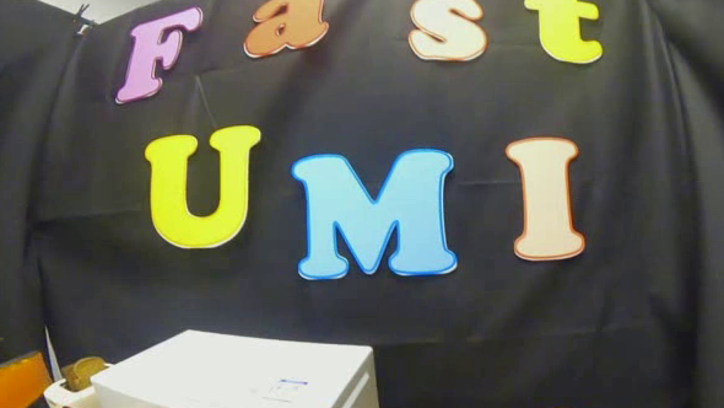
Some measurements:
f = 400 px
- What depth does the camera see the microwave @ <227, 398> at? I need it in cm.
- 43.8 cm or so.
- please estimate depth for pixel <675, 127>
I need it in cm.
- The depth is 65.7 cm.
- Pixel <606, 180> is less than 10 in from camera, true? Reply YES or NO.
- NO
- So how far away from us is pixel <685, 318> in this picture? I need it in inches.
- That's 23.0 in.
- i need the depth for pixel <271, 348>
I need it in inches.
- Looks like 24.8 in.
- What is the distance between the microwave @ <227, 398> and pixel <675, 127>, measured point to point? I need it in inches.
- Around 40.4 in.
